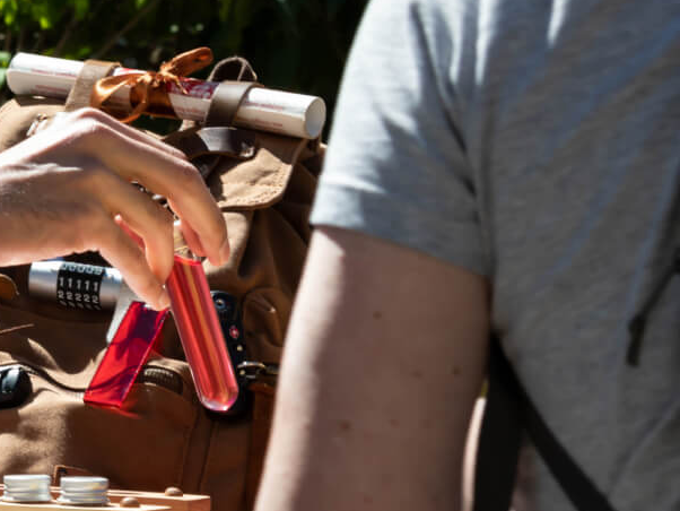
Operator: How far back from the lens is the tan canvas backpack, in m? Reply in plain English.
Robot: From where the picture was taken, the tan canvas backpack is about 2.35 m away.
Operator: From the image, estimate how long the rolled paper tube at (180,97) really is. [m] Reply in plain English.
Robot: Measured along its longest side, the rolled paper tube at (180,97) is about 0.27 m.
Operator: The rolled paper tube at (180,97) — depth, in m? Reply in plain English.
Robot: The range from the camera to the rolled paper tube at (180,97) is 2.32 m.
